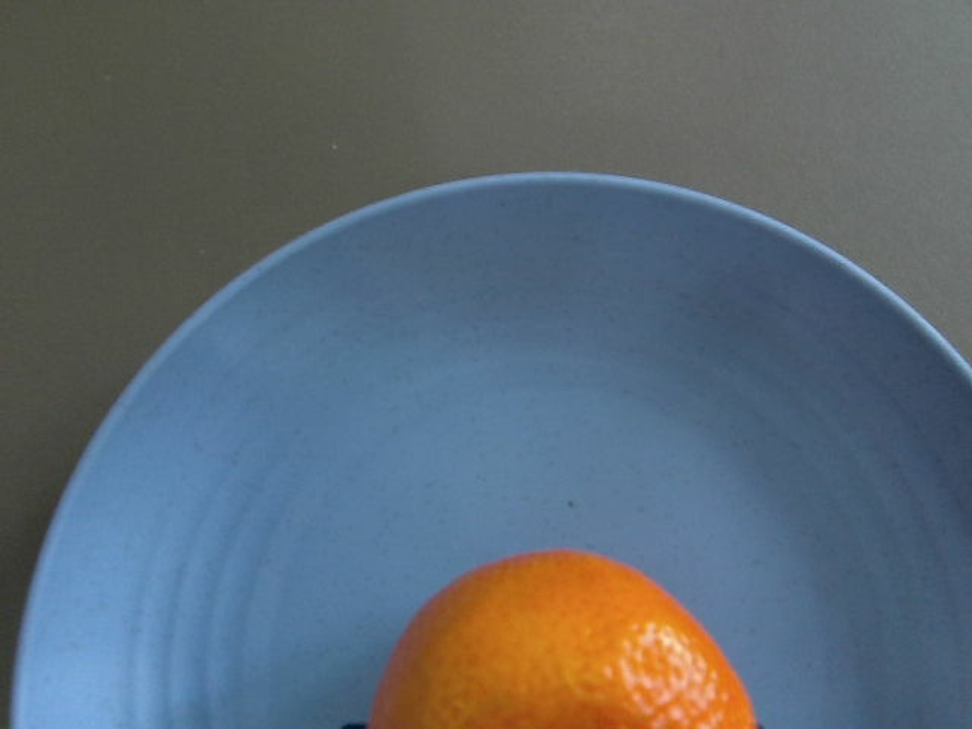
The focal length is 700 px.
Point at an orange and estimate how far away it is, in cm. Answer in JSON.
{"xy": [558, 638], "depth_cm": 11.6}
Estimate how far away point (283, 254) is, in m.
0.156
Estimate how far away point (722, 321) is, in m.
0.169
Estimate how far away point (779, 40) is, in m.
0.196
